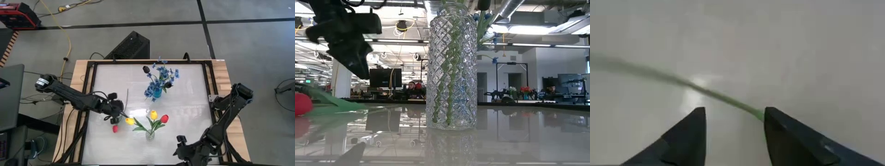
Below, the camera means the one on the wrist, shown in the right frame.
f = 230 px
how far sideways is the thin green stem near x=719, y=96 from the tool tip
0.6 cm to the left
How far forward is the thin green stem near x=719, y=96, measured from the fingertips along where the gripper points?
7.3 cm
